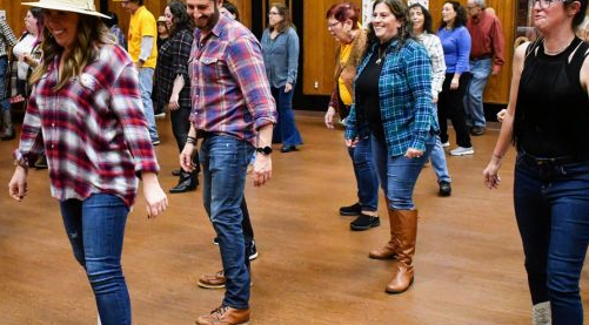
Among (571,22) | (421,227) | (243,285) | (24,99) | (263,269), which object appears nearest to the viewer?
(571,22)

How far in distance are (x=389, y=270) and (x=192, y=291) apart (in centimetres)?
113

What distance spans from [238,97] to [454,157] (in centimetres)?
510

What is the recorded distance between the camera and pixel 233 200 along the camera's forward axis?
351cm

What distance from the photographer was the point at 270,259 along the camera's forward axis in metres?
4.75

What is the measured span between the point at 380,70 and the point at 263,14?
27.0 ft

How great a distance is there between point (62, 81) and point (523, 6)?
27.7 ft

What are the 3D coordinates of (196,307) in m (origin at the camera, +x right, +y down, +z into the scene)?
(-0.48, 0.72, 3.94)

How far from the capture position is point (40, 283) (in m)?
4.33

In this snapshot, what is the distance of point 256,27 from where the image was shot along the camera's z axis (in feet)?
40.3

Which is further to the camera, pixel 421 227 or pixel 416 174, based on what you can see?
pixel 421 227

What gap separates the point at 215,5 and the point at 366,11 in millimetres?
7935

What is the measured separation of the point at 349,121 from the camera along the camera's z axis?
14.9ft

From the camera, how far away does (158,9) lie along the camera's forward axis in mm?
12987

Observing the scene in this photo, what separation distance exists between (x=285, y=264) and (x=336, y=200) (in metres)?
1.76

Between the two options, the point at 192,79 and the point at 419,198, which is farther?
the point at 419,198

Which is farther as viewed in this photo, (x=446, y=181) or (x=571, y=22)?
(x=446, y=181)

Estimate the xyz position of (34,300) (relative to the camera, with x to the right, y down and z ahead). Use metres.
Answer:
(-1.32, 0.70, 4.05)

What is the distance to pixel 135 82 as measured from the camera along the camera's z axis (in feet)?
9.06

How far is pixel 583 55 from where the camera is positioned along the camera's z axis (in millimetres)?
2622

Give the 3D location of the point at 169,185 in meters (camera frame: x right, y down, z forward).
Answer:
(-1.09, 0.21, 7.01)

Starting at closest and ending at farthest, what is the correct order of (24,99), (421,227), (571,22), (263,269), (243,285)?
(571,22), (243,285), (263,269), (421,227), (24,99)

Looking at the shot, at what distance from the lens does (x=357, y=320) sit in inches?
147
